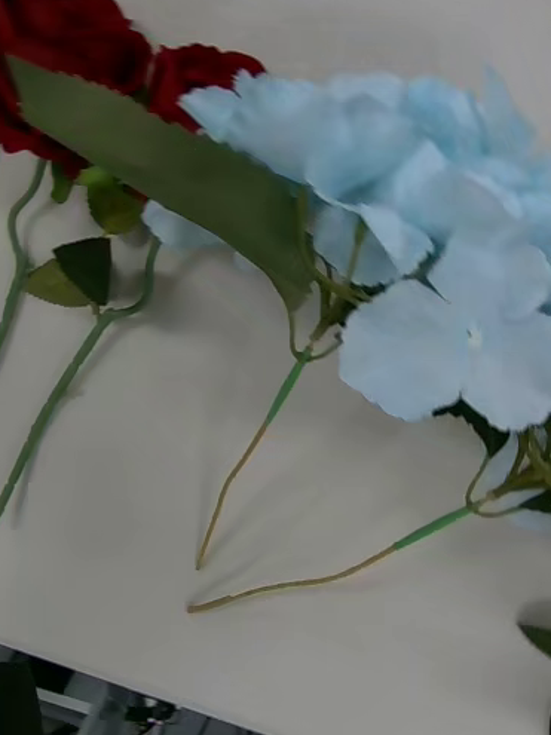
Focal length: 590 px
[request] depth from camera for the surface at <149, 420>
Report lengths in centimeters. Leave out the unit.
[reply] 33.9
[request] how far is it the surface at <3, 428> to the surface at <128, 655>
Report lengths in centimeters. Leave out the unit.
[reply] 17.0
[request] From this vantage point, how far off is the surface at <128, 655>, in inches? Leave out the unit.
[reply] 14.9
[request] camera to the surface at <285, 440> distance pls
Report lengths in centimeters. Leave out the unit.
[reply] 31.8
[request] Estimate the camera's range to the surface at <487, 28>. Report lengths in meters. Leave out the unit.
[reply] 0.254
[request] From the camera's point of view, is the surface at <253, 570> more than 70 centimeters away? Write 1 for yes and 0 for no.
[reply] 0
